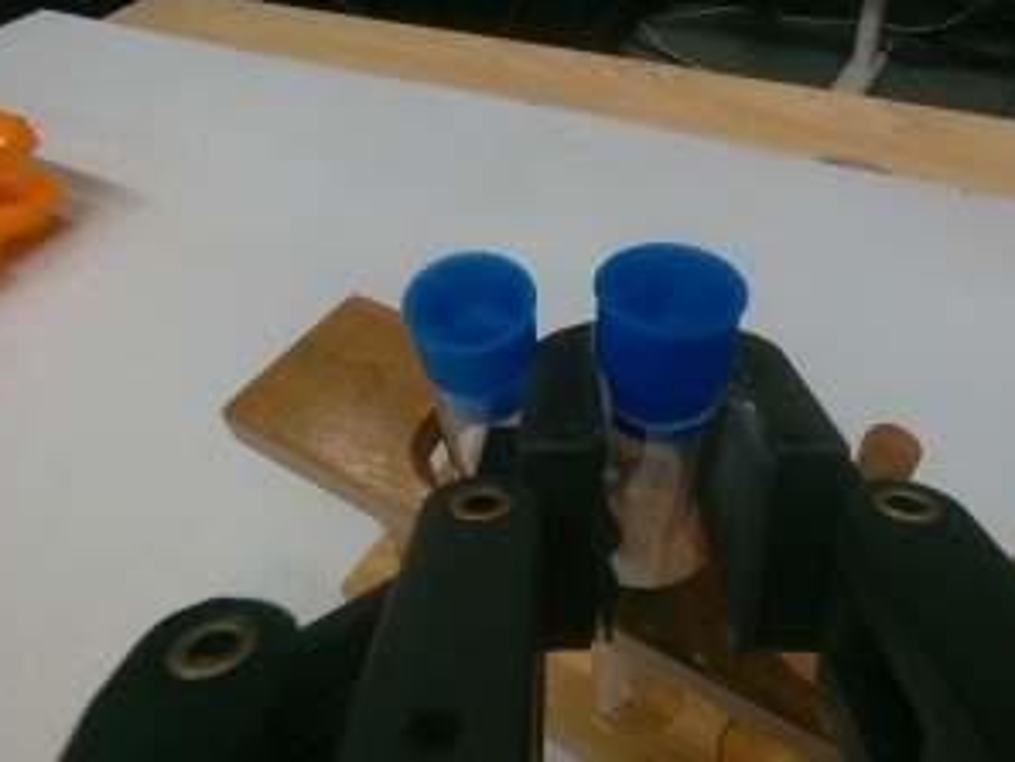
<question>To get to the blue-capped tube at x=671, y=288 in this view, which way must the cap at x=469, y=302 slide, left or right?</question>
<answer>right</answer>
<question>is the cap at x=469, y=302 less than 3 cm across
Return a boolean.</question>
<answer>true</answer>
